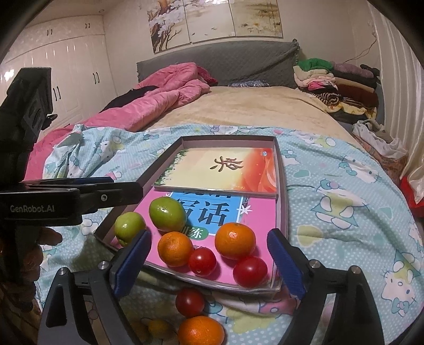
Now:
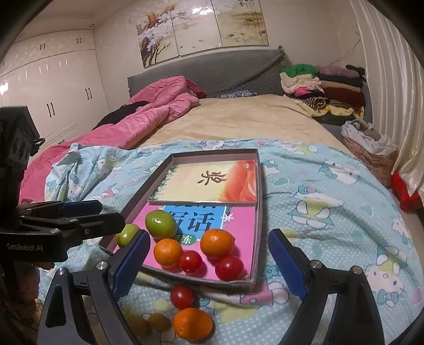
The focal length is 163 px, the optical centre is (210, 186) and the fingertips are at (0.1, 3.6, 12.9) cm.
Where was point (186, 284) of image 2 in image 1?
[195, 287]
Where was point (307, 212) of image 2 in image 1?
[331, 209]
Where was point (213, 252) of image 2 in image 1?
[231, 251]
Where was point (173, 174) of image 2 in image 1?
[182, 158]
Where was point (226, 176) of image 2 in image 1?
[242, 163]
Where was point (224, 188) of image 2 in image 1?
[240, 176]
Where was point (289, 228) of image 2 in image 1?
[313, 226]
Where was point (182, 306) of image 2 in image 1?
[190, 314]
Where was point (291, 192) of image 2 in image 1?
[313, 186]
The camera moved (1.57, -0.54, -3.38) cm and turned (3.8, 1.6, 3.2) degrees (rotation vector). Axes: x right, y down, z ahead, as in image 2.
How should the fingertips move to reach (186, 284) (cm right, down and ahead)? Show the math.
Match in image 1: (195, 287)
Lens distortion: noticeable, but triangulation still works here
Corrected for the turn = (195, 287) rotated by (-3.8, -1.6, -3.2) degrees = (196, 304)
Shift in y = 304 − 284 = 20 px
Pixels from centre = 304 − 186 = 118 px
Depth = (focal length × move down − pixels from centre × move ahead) / shift = (163 × (-0.54) − 118 × (-3.38)) / 20 = (-88.02 − (-398.84)) / 20 = 310.82 / 20 = 15.5 cm
Right of the camera ≈ -2.7 cm
Down from the camera ≈ 10.8 cm
From the fingertips = (right, down, depth) − fingertips = (-2.7, 10.8, 15.5) − (0.1, 3.6, 12.9) = (-2.8, 7.2, 2.6) cm
Between the fingers? no
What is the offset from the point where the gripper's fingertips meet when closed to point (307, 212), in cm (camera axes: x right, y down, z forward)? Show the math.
Match in image 1: (331, 209)
Lens distortion: too large to triangulate
Estimated depth ≈ 21.2 cm
Right of the camera ≈ 14.7 cm
Down from the camera ≈ 4.0 cm
From the fingertips = (right, down, depth) − fingertips = (14.7, 4.0, 21.2) − (0.1, 3.6, 12.9) = (14.6, 0.4, 8.3) cm
Between the fingers? no
